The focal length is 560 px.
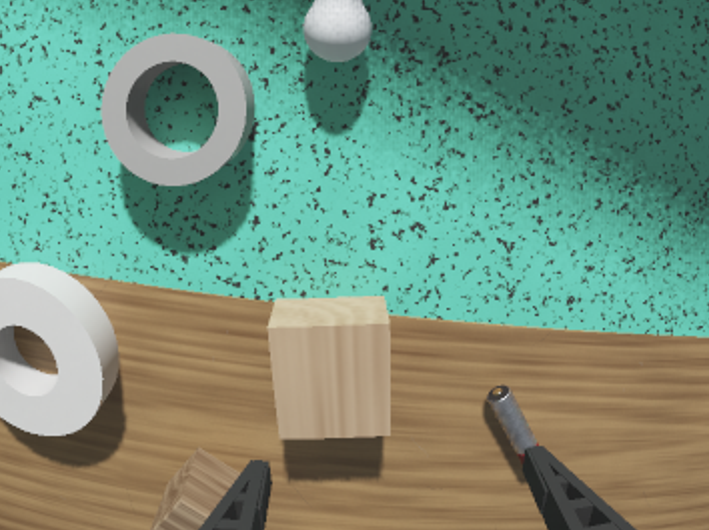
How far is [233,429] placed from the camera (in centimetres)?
22.8

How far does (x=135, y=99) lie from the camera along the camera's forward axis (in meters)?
0.175

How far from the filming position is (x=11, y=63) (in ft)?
0.587

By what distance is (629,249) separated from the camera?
209 mm

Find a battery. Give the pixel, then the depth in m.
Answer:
(511, 421), 0.218 m

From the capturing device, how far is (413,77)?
7.36 inches

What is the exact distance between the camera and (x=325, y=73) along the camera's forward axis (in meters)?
0.186

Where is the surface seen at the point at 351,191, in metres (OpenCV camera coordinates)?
(-0.001, -0.026, 0.199)

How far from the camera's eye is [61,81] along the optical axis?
18.2 cm

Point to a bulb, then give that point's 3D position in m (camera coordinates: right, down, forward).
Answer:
(337, 11), at (-0.005, -0.078, 0.160)

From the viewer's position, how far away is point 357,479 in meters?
0.238

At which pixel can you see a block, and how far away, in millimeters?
[331,367], 190 millimeters

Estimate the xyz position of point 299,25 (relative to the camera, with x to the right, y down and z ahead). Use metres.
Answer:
(-0.019, -0.082, 0.180)

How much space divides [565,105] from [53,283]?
204 mm
